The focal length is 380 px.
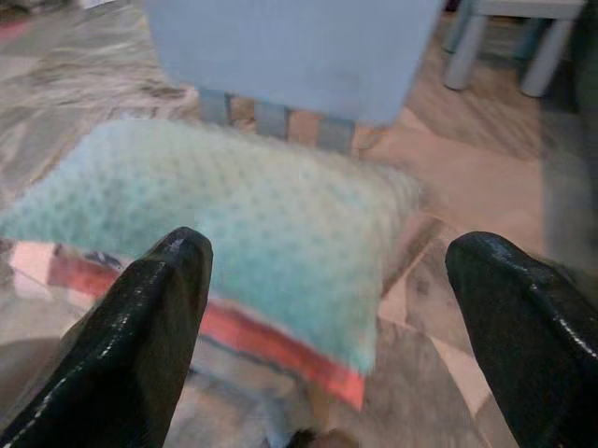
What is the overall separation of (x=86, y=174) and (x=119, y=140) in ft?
0.189

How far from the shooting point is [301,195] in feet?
1.221

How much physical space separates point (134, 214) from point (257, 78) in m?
0.225

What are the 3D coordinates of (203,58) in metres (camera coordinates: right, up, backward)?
(-0.124, 0.207, -0.487)

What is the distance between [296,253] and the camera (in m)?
0.333

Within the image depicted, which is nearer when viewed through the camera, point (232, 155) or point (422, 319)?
point (232, 155)

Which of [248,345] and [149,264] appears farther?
[248,345]

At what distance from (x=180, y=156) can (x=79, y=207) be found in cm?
11.5

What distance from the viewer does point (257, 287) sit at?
32.7 cm

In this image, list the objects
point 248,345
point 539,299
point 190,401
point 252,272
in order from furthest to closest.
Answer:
point 190,401 → point 248,345 → point 252,272 → point 539,299

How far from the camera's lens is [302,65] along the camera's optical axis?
44.2 centimetres

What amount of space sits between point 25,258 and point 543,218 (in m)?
1.027

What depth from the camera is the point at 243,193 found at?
37.2 centimetres

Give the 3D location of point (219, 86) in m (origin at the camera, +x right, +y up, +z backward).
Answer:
(-0.107, 0.176, -0.504)

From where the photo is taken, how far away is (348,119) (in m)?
0.460

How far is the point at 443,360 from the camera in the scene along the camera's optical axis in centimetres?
74.5

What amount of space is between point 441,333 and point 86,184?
694 mm

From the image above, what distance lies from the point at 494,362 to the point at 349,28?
39.1 centimetres

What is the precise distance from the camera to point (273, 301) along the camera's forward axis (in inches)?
12.63

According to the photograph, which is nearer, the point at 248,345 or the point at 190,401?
the point at 248,345

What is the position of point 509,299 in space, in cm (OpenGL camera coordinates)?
(4.2, -1.6, -7.6)

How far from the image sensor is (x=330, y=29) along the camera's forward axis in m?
0.406

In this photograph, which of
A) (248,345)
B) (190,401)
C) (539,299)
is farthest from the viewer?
(190,401)
